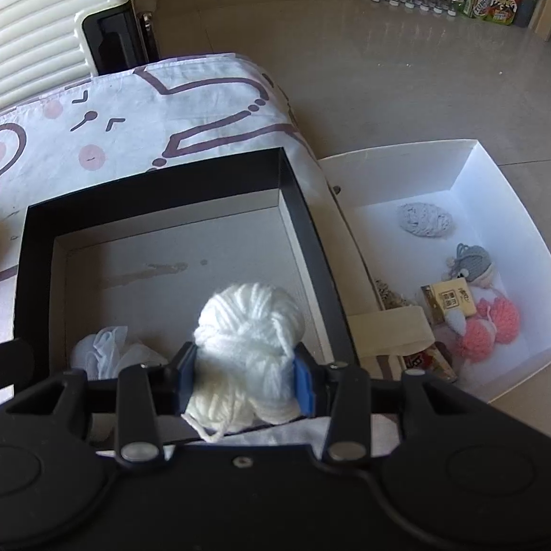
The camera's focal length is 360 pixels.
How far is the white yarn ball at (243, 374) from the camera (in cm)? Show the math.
Real span ≈ 5.6 cm
Edge pixels: (240, 429), (249, 284)
Span in pixels = √((249 - 240)² + (429 - 284)²) = 145 px
Distance from the camera = focal length × real span / span in pixels = 360 × 5.6 / 145 = 13.9 cm
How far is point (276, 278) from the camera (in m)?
0.27
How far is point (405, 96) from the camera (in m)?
0.63
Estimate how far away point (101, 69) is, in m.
0.41
